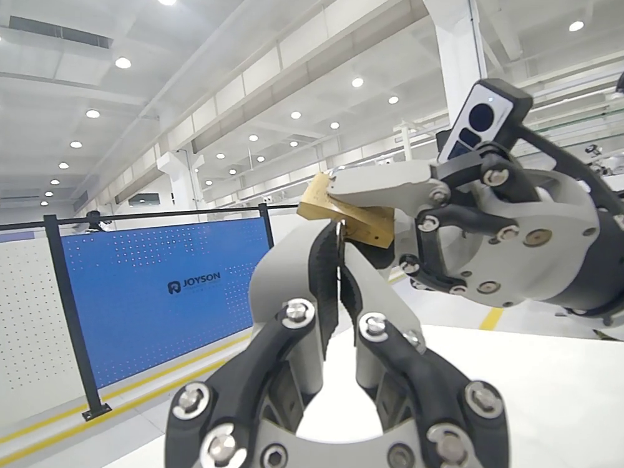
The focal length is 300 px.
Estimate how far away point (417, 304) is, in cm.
288.7
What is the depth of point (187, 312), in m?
2.12
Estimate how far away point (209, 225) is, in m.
2.30
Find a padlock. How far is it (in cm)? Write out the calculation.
Location: (338, 211)
Edges: (305, 191), (393, 235)
Size in pixels = sqrt((393 - 305)^2 + (235 - 191)^2) = 98 px
Actual size ≈ 4.6 cm
Distance = focal length * actual size / size in pixels = 300 * 4.6 / 98 = 14.1 cm
